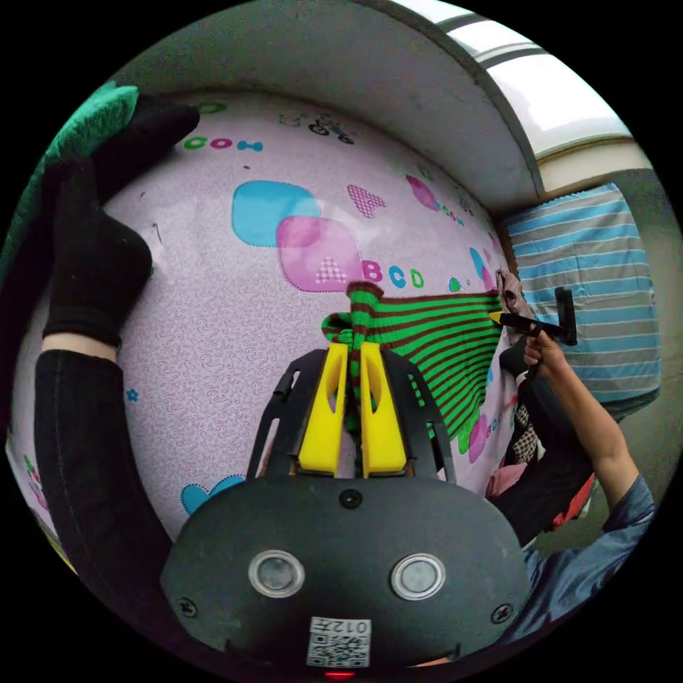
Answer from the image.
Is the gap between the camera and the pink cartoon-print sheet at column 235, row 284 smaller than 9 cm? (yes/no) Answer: no
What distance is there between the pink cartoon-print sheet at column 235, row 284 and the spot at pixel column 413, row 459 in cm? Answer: Just about 20.2 cm.
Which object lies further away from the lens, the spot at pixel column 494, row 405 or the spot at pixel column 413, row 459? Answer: The spot at pixel column 494, row 405.
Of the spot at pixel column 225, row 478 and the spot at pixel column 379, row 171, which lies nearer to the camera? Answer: The spot at pixel column 225, row 478 is the nearer one.
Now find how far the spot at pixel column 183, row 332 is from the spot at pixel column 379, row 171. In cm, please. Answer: About 44.8 cm.
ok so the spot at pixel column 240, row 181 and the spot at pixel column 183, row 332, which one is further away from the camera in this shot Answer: The spot at pixel column 240, row 181 sits farther back.
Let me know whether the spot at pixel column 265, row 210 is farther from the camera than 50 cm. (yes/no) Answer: no
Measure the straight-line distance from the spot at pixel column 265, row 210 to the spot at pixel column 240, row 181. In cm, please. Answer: I get 6.1 cm.
